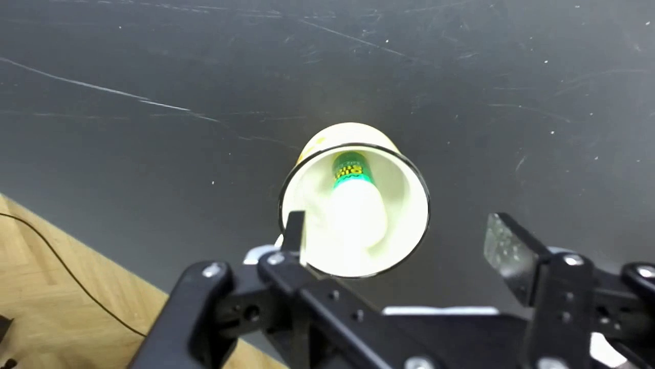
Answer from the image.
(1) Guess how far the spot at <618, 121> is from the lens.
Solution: 29.7 centimeters
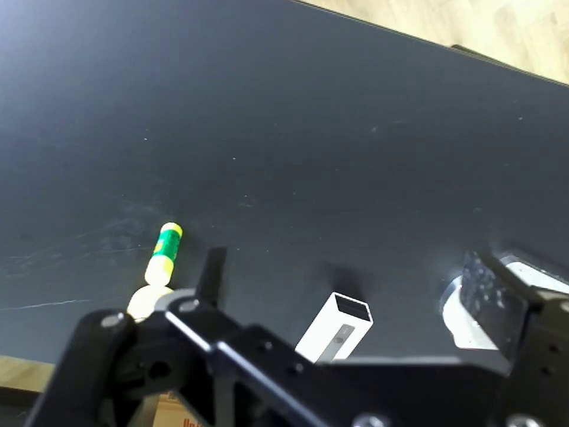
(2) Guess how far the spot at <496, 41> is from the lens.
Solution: 138.2 centimeters
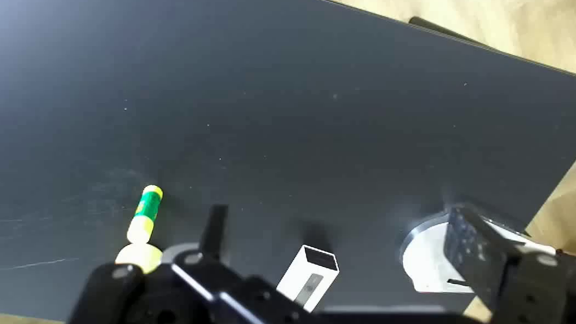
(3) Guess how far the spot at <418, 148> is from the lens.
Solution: 66.6 centimeters
